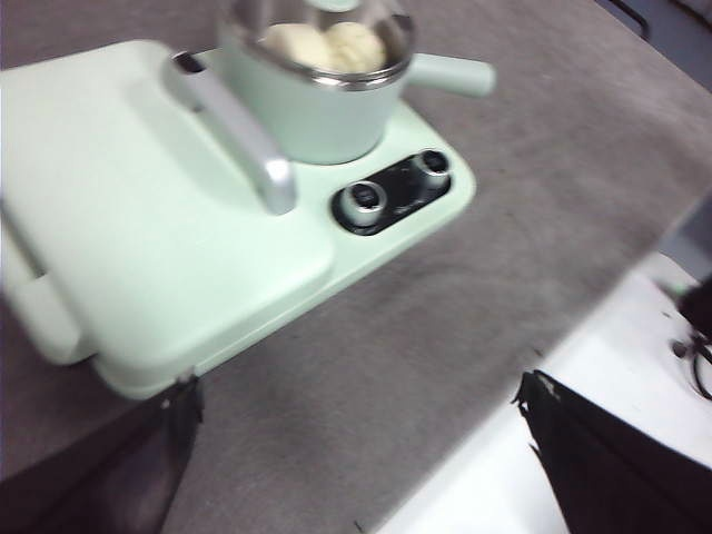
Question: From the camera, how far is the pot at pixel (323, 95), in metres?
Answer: 0.363 metres

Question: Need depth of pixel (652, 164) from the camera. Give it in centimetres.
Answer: 65.8 centimetres

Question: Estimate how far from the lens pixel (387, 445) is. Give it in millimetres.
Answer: 376 millimetres

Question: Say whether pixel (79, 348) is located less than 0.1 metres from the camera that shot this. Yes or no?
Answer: No

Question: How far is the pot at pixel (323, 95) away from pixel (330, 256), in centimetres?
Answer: 11.7 centimetres

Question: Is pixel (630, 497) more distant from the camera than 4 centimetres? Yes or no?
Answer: Yes

